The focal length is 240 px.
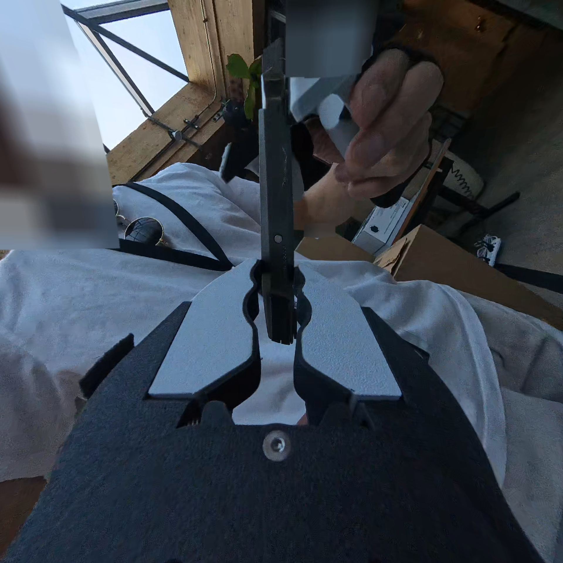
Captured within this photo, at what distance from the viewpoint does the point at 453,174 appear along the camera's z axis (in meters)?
2.457

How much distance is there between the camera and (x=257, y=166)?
161 mm

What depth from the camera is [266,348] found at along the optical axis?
0.268m

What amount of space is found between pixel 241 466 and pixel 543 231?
2188 mm

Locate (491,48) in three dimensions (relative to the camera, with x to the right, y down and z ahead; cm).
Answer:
(371.5, -412.5, 417.7)

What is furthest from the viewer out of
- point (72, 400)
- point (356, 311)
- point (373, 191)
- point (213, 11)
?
point (213, 11)

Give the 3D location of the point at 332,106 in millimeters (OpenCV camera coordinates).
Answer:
(35, -122, 165)

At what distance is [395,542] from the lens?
3.8 centimetres

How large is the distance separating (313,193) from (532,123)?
355.9 centimetres

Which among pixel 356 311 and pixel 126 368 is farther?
pixel 356 311

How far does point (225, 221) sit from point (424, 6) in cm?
676.4

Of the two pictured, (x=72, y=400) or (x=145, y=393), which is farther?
(x=72, y=400)

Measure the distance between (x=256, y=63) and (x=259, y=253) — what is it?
2.363 m

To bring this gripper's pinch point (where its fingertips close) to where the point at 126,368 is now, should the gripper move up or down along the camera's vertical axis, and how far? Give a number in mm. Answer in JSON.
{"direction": "down", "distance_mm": 35}

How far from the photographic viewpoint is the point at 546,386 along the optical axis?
312 mm

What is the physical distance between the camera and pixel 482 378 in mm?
266

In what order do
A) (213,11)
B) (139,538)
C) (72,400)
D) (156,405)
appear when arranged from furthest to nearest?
(213,11) > (72,400) > (156,405) > (139,538)

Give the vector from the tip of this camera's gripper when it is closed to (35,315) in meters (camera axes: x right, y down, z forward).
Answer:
(-0.261, 0.047, 0.110)

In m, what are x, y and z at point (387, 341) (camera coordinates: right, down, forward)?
(0.035, 0.020, 0.079)

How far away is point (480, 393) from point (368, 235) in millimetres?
1683

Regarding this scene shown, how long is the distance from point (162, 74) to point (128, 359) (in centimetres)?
459.4

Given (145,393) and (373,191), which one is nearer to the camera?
(145,393)

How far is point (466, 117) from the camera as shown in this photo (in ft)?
16.256

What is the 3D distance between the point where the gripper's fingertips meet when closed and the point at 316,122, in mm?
128

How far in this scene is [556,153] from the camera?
178.3 cm

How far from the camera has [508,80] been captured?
3942 mm

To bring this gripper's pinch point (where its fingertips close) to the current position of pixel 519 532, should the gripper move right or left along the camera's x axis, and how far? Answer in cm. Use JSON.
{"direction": "right", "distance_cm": 4.4}
